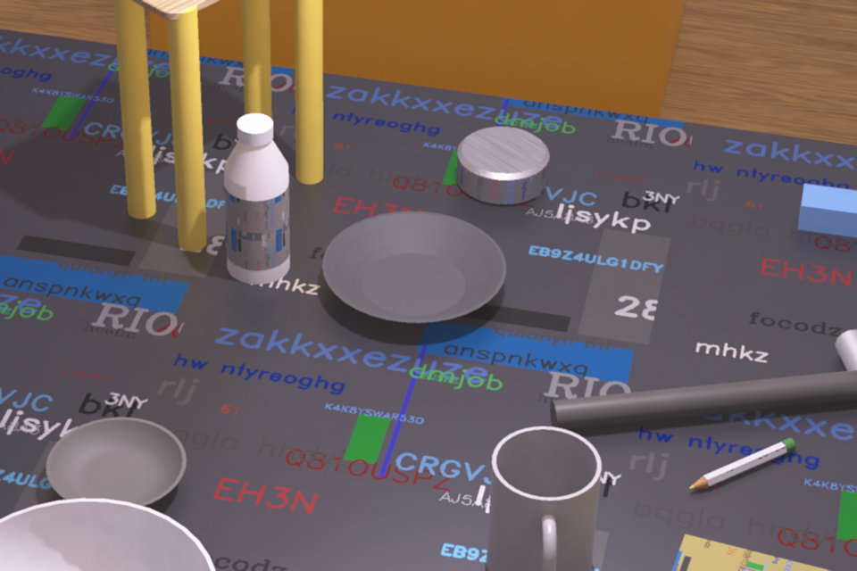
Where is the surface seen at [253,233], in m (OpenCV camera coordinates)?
(-0.150, -0.045, 1.946)

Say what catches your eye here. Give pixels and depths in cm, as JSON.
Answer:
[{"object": "bottle", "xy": [256, 204], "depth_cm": 192.7}, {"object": "plate", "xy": [414, 267], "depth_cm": 199.8}]

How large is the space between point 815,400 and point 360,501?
1.272 ft

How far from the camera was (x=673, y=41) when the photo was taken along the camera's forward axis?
3553 millimetres

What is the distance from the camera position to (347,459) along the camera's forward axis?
1804 millimetres

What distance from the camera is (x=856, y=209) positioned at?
204.6cm

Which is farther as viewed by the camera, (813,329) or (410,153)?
(410,153)

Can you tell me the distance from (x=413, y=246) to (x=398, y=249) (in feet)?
0.046

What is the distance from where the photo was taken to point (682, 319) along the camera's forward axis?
77.01 inches

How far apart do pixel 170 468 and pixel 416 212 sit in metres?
0.379

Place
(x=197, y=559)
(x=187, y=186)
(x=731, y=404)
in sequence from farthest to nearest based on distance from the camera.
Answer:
(x=187, y=186)
(x=731, y=404)
(x=197, y=559)

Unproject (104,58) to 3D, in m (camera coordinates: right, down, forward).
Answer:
(-0.322, -0.226, 2.263)

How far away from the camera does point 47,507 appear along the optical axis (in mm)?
1643

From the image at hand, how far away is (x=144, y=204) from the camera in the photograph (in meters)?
2.042

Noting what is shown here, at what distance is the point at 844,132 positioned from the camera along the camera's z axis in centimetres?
346.1

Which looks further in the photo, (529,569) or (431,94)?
(431,94)

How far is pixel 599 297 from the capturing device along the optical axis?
1.978m

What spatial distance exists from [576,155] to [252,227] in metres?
0.364
